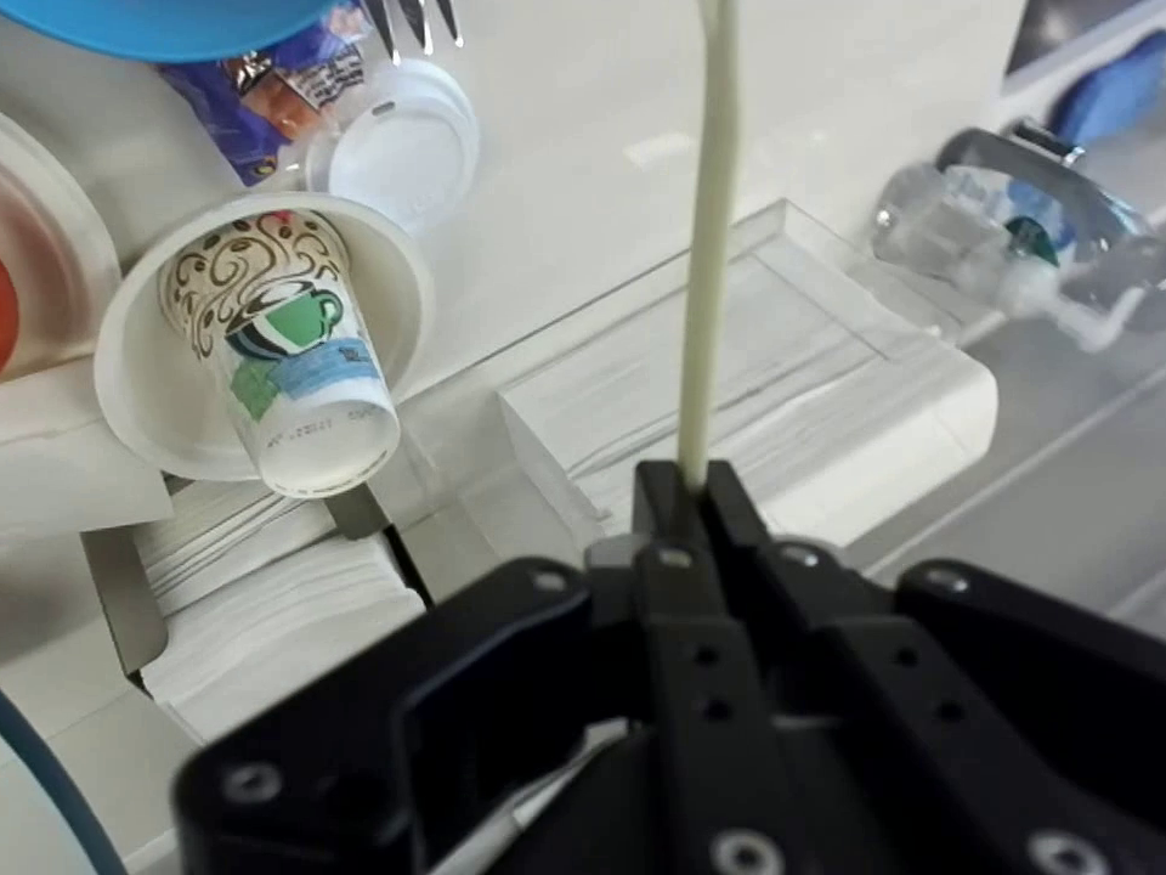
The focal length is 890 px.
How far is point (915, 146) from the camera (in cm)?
67.0
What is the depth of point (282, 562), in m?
0.44
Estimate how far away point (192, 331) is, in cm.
39.1
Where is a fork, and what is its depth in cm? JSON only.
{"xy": [424, 40], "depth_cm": 38.9}
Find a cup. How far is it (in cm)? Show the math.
Position in the image: (256, 301)
Endpoints: (221, 396), (359, 314)
Size in pixels = sqrt((359 - 221)^2 + (396 - 314)^2) = 161 px
Physical size ≈ 6.8 cm
Distance from the camera = focal length * physical size / size in pixels = 890 * 6.8 / 161 = 37.6 cm
